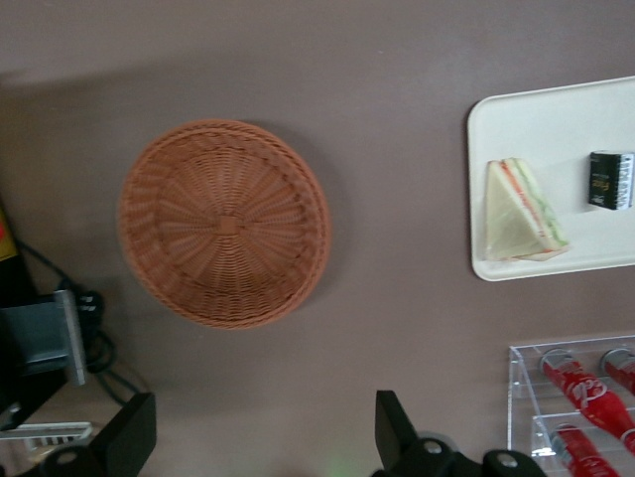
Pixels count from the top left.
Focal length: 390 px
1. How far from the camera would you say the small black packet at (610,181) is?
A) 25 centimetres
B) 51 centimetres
B
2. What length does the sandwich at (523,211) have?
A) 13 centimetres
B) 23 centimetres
A
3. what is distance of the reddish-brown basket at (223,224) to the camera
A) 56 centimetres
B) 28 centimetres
A
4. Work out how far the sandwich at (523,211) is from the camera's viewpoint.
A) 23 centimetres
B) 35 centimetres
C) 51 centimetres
C
